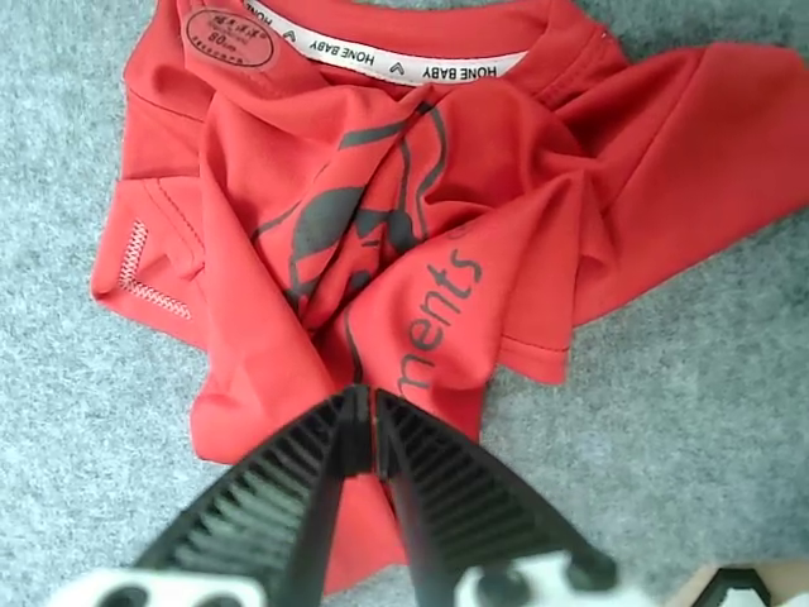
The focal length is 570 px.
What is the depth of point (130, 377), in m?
0.264
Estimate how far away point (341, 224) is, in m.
0.194
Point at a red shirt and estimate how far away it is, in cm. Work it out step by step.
Location: (381, 228)
Edge pixels: (105, 231), (754, 231)
Apparent size = 754 - 105 = 649 px
True size ≈ 24.3 cm
Distance from the camera = focal length × true size / apparent size = 570 × 24.3 / 649 = 21.3 cm
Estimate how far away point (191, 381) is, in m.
0.259
